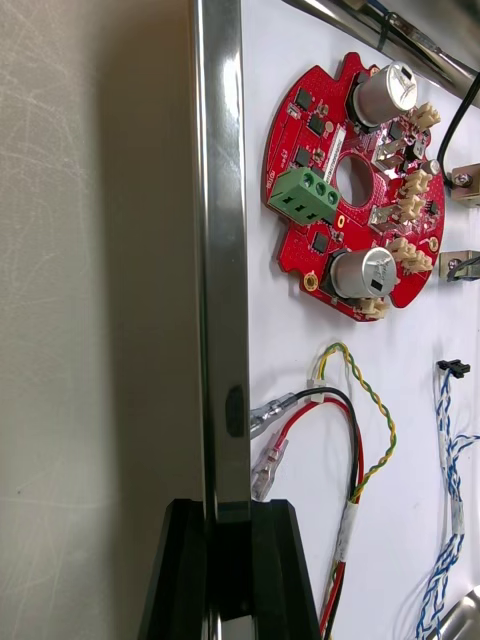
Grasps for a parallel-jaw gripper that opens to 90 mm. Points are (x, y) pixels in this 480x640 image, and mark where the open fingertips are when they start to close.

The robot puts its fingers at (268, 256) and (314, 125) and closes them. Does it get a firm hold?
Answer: Yes

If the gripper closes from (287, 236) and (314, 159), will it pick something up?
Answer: Yes

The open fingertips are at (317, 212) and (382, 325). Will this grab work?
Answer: Yes

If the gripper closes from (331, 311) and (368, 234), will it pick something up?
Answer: Yes

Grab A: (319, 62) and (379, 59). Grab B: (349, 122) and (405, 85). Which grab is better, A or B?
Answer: B

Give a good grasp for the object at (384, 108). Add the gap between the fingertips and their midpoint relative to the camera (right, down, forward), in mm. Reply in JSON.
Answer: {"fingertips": [[365, 47], [388, 145]], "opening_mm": 44, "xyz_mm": [68, -103, 182]}

